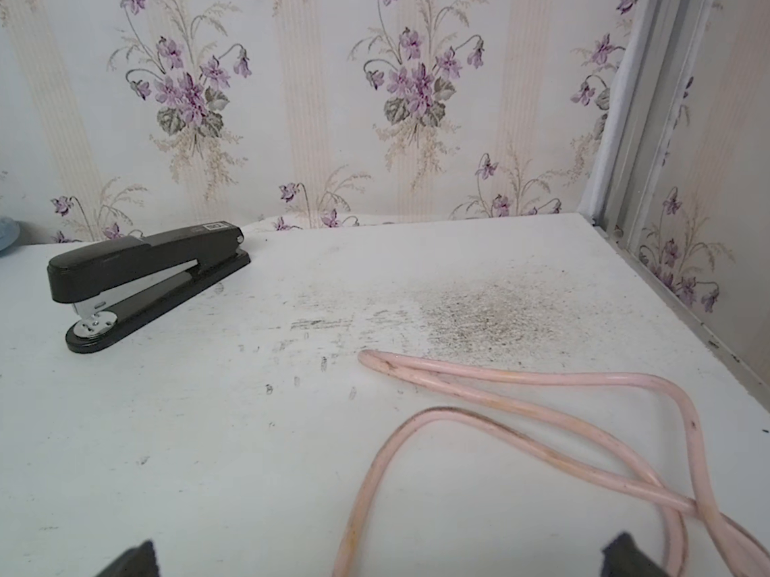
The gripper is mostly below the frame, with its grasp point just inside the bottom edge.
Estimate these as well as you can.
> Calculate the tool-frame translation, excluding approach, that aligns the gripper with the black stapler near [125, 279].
181 mm to the left and 35 mm down
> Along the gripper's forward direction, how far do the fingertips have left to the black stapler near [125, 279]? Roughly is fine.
236 mm
